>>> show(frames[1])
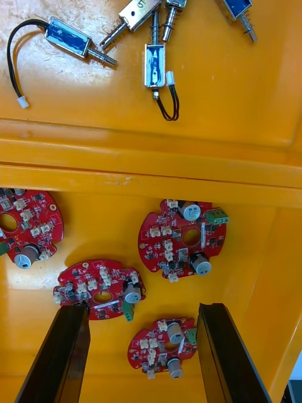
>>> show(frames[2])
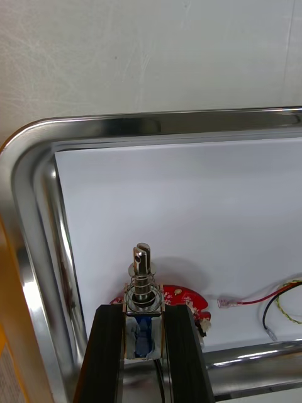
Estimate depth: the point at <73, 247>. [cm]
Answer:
Approximately 18.4 centimeters.
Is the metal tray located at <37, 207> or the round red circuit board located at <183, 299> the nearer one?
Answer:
The metal tray.
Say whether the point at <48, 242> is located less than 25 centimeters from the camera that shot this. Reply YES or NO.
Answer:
YES.
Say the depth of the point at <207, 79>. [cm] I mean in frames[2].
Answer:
Approximately 15.7 centimeters.
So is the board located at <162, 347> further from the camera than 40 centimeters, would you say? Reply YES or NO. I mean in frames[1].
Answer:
NO.
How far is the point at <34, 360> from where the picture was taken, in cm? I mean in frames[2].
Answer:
Approximately 22.0 centimeters.
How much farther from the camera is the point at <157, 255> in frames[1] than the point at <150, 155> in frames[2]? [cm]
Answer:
7.4 centimeters.
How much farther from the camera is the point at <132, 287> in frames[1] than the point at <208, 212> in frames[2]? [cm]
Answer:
5.7 centimeters.
